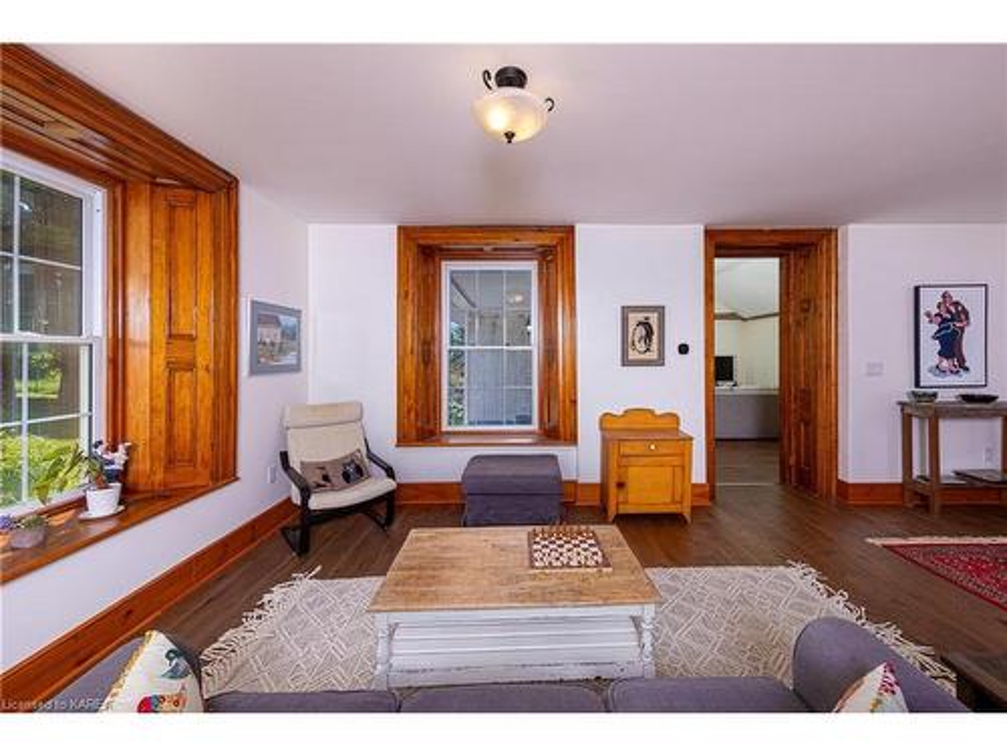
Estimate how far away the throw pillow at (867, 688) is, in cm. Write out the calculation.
Endpoints: (833, 709), (908, 708)
Actual span ≈ 12.7 cm
Span in the image = sqrt((908 - 833)^2 + (709 - 708)^2) = 75 px
Focal length ≈ 450 px
Depth = focal length * actual span / span in the image = 450 * 12.7 / 75 = 76.2 cm
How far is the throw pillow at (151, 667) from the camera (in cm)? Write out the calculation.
Endpoints: (99, 706), (204, 705)
Actual span ≈ 19.5 cm
Span in the image = sqrt((204 - 99)^2 + (706 - 705)^2) = 105 px
Depth = focal length * actual span / span in the image = 450 * 19.5 / 105 = 83.6 cm
